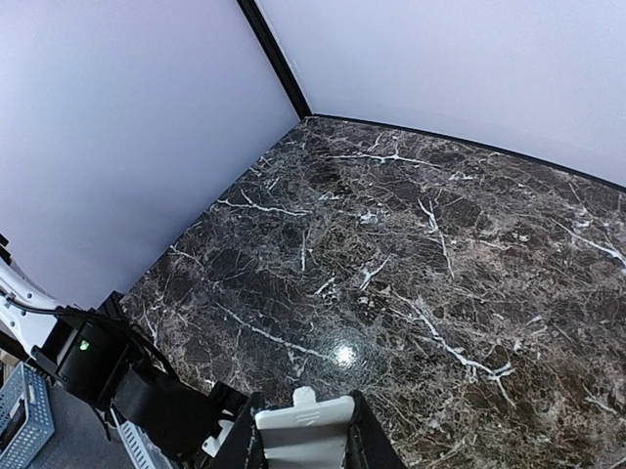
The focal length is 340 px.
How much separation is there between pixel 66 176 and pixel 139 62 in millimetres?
297

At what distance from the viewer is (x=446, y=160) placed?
1.896 feet

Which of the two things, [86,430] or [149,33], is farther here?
[149,33]

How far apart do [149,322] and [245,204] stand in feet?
1.094

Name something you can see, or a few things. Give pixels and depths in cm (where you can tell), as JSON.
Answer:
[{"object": "white battery cover", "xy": [303, 422], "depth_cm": 7.4}, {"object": "blue basket", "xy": [20, 420]}]

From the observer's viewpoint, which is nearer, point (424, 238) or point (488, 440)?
point (488, 440)

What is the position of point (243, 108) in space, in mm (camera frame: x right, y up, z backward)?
(-160, 333, -831)

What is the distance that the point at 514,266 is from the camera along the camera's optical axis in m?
0.398

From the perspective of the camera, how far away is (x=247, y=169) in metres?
0.904

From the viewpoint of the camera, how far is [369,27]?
0.571 metres

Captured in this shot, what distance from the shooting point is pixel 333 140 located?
77.0cm

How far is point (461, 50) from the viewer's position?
47.4cm

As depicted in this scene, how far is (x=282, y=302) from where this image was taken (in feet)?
1.734

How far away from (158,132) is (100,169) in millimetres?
162

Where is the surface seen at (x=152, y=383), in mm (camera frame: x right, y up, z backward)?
(-127, -124, -242)

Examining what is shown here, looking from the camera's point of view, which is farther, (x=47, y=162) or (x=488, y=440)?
(x=47, y=162)

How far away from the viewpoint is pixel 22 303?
23.9 centimetres

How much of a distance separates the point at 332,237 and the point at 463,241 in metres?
0.220
